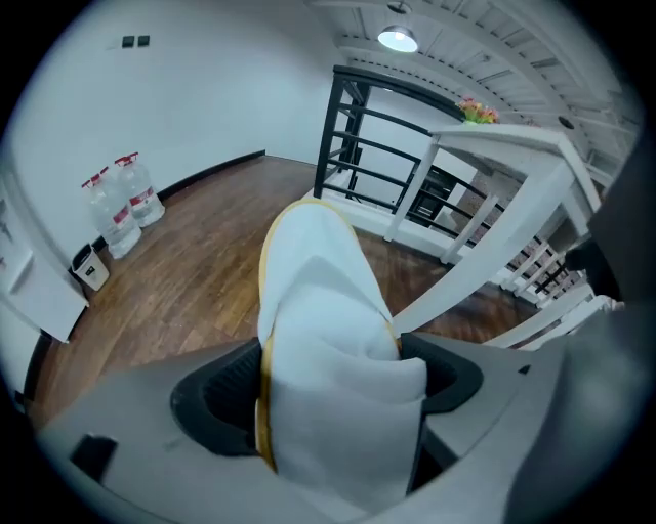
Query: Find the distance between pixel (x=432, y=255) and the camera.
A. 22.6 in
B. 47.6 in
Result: B. 47.6 in
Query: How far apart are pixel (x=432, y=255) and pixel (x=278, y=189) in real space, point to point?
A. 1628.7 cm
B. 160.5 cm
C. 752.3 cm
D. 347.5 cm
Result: B. 160.5 cm
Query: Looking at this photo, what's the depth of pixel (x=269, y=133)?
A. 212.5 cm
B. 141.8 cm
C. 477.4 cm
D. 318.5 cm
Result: A. 212.5 cm
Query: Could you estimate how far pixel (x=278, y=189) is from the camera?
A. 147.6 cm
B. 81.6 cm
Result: A. 147.6 cm
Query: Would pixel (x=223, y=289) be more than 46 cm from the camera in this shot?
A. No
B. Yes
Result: B. Yes
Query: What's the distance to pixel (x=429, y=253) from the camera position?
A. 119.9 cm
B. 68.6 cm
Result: A. 119.9 cm
